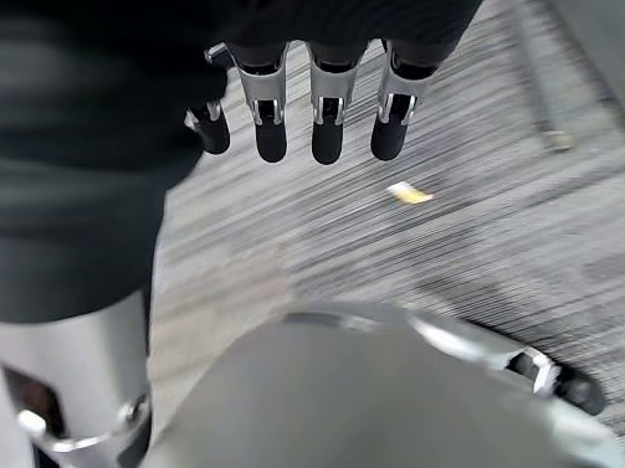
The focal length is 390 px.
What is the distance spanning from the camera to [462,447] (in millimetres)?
179

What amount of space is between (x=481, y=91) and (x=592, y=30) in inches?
6.48

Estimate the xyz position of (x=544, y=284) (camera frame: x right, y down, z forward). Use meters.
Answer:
(0.347, 0.076, 0.595)

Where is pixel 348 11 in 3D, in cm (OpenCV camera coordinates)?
(0.7, -4.3, 7.6)

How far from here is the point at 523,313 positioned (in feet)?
1.956

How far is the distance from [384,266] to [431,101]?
31.0 centimetres

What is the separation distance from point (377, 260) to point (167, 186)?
2.083 ft

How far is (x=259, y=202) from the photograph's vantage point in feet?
2.540

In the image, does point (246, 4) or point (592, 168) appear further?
point (592, 168)

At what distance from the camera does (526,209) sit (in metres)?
0.624

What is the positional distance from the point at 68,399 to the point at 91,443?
0.012 m

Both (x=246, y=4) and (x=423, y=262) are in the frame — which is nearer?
(x=246, y=4)

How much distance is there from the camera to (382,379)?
208mm

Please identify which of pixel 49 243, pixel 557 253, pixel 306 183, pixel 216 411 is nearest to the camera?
pixel 49 243

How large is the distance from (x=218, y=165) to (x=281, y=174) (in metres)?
0.149

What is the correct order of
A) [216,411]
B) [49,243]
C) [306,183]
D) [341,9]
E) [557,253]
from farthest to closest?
[306,183] > [557,253] > [216,411] > [341,9] > [49,243]

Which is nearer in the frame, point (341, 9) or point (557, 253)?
point (341, 9)

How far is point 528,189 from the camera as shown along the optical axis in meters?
0.629

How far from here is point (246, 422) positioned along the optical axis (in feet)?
0.614

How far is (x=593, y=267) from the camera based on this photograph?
0.581 meters

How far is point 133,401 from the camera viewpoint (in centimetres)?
7.0

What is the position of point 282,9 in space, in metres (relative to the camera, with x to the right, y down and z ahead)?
(-0.005, -0.040, 0.070)

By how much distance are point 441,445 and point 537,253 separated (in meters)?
0.518
